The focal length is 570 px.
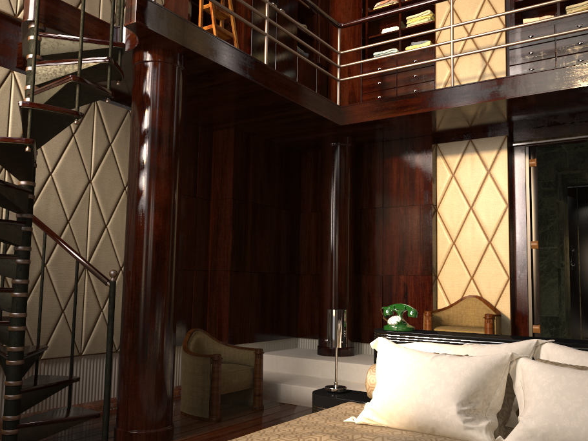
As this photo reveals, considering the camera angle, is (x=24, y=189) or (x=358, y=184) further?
(x=358, y=184)

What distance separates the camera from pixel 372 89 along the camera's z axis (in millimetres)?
5555

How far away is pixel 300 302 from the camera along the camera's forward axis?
18.3ft

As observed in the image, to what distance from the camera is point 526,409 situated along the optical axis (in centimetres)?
174

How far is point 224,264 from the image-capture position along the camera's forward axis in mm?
4770

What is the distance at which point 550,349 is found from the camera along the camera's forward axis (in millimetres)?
2207

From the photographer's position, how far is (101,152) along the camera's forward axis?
13.1ft

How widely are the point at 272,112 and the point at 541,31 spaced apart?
2330 millimetres

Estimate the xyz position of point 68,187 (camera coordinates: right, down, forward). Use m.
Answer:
(-1.49, -0.22, 3.77)

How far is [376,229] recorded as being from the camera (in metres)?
5.20

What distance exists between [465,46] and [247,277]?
2.76 meters

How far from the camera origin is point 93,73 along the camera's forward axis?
9.84 ft

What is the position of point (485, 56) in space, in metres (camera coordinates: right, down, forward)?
(1.63, -1.39, 4.92)

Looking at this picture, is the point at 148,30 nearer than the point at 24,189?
No

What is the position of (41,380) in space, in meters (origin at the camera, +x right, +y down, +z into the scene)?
(-1.37, 0.87, 3.08)

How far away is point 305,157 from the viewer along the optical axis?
5.71m

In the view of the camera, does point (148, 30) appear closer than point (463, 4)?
Yes

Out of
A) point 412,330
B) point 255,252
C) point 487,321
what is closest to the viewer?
point 412,330

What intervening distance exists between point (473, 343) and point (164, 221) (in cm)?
174

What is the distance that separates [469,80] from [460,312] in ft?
6.50

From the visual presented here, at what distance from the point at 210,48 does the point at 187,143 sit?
4.58ft

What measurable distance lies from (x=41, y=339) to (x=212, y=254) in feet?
5.39

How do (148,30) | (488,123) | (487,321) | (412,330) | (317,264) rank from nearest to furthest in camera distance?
1. (412,330)
2. (148,30)
3. (487,321)
4. (488,123)
5. (317,264)
